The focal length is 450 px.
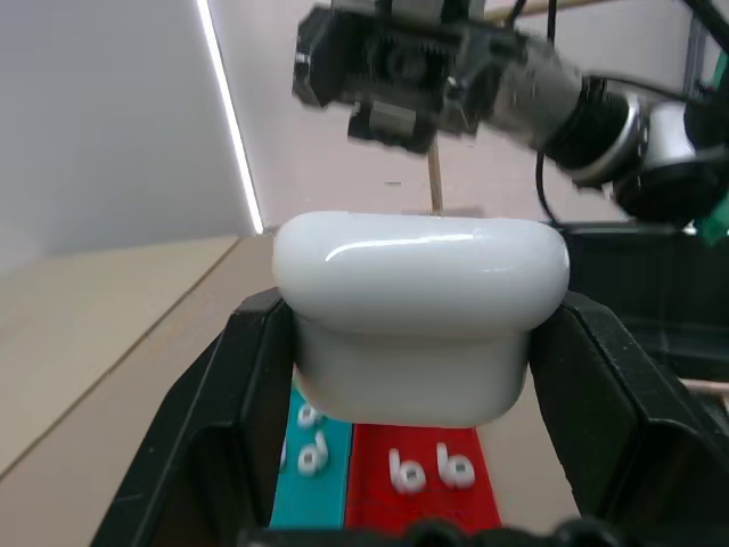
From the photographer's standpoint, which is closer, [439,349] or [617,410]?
[617,410]

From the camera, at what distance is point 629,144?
27.9cm

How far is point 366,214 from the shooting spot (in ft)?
0.270

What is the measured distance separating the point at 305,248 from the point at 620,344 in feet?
0.171

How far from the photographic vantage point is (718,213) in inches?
10.71

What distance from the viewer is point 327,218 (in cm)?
8.1

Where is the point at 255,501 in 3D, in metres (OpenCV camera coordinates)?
(-0.016, 0.034, 0.068)

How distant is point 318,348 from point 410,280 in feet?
0.088

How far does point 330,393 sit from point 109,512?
0.047 metres

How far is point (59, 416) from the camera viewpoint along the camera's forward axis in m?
0.346

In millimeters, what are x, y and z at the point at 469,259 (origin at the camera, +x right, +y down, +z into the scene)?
(17, -3, 74)

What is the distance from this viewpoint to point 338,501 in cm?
23.5

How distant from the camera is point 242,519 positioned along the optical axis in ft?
0.221

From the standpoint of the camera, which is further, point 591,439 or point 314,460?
point 314,460

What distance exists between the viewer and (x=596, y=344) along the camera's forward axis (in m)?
0.071

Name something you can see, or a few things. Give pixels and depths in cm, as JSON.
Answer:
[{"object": "case", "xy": [418, 305], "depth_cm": 7.7}]

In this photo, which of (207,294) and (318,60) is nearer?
(318,60)

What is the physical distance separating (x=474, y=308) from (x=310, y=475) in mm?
213
